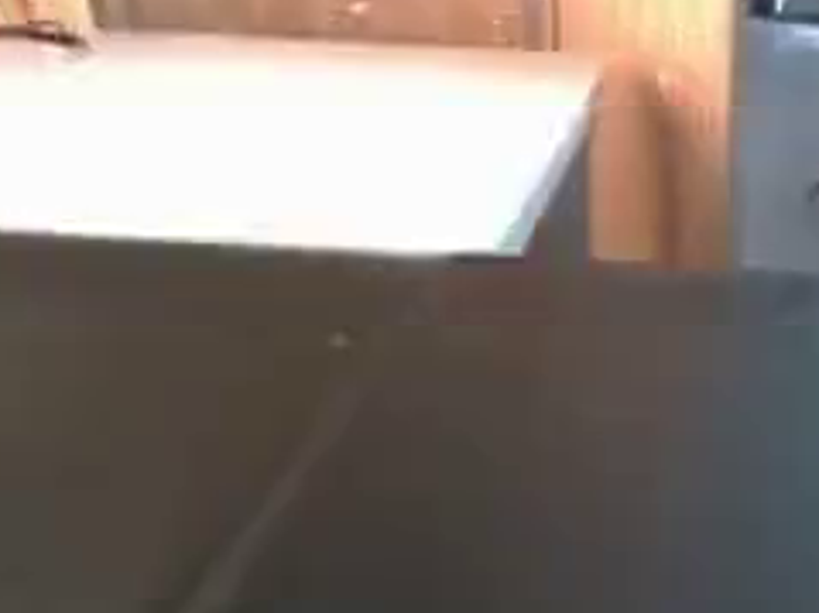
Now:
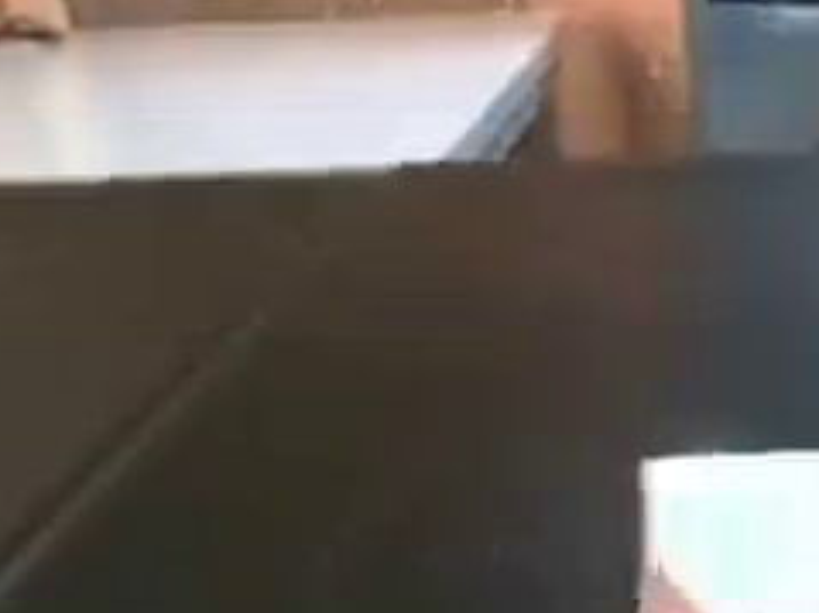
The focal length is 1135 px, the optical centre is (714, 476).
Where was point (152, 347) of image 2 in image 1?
[207, 471]
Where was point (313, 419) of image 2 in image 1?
[385, 587]
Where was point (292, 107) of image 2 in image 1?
[334, 158]
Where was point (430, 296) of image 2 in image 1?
[495, 429]
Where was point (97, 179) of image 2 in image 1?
[136, 235]
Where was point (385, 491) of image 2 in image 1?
out of view
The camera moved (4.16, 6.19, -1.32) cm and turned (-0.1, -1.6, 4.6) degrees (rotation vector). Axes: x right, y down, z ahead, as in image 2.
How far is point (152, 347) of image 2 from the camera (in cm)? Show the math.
Match in image 1: (207, 471)
Lens distortion: small
Without the rotation = (207, 471) rotated by (0.1, 1.6, -4.6) degrees = (246, 508)
Parallax in y = 508 - 347 = 161 px
Pixels from centre = 508 - 476 = 32 px
Depth = (focal length · move down - pixels from centre · move ahead) / parallax = (1135 · 6.19 - 32 · (-1.32)) / 161 = (7025.65 - (-42.24)) / 161 = 7067.89 / 161 = 43.9 cm
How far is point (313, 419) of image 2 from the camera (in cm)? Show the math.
Match in image 1: (385, 587)
Lens distortion: small
Without the rotation = (385, 587) rotated by (0.1, 1.6, -4.6) degrees = (429, 609)
Parallax in y = 609 - 419 = 190 px
Pixels from centre = 609 - 476 = 133 px
Depth = (focal length · move down - pixels from centre · move ahead) / parallax = (1135 · 6.19 - 133 · (-1.32)) / 190 = (7025.65 - (-175.56)) / 190 = 7201.21 / 190 = 37.9 cm
